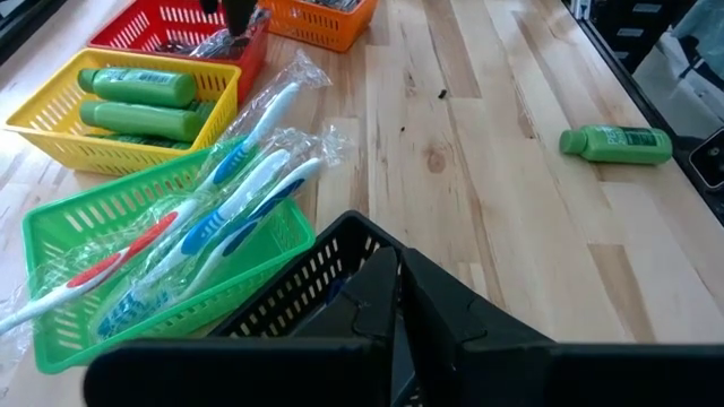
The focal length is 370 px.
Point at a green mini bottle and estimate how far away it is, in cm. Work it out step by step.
Pixel: (131, 119)
Edges: (139, 134), (143, 105)
Size in the image = √((143 - 139)² + (134 - 105)²) = 29 px
Actual size ≈ 2.6 cm
Distance from the camera = focal length · actual size / size in the image = 370 · 2.6 / 29 = 33.2 cm
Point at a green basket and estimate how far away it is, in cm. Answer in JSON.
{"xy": [69, 222], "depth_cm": 25.7}
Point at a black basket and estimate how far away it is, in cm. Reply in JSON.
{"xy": [285, 303], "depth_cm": 23.3}
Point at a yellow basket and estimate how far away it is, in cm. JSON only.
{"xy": [46, 122], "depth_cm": 31.5}
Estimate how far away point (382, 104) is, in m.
0.410
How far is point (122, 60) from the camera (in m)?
0.349
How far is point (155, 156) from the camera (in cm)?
28.9
